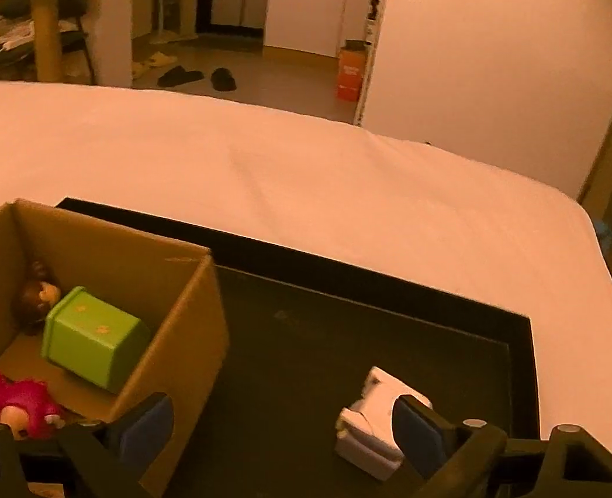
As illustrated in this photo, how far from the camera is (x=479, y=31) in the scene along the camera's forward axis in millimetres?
1226

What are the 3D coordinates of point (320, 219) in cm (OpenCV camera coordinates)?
(1.4, -2.9, 42.8)

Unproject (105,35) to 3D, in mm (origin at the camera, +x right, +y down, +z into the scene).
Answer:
(-806, -911, 1519)

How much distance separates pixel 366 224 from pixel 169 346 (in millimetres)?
292

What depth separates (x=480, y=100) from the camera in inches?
53.87

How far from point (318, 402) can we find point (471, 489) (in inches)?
7.99

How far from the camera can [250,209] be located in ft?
1.394

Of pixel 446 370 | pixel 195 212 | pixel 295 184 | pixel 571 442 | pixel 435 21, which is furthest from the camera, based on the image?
pixel 435 21

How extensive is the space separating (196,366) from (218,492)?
7.4 cm

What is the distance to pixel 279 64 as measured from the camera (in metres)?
2.444

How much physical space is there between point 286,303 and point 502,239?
0.274m

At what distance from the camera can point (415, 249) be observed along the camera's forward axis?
41.0 cm

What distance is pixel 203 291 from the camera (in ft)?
0.647

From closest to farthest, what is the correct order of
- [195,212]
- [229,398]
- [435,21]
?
1. [229,398]
2. [195,212]
3. [435,21]

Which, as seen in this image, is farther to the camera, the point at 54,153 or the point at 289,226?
the point at 54,153

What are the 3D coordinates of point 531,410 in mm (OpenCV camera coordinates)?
(148, 100, 243)

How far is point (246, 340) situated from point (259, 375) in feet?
0.096

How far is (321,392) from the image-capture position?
26.4 cm

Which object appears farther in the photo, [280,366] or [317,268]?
[317,268]

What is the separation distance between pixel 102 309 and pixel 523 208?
50.2 centimetres

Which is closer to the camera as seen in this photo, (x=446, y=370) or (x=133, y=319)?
(x=133, y=319)

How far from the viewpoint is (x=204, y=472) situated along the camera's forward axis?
0.696 ft

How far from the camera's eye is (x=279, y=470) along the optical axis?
220mm
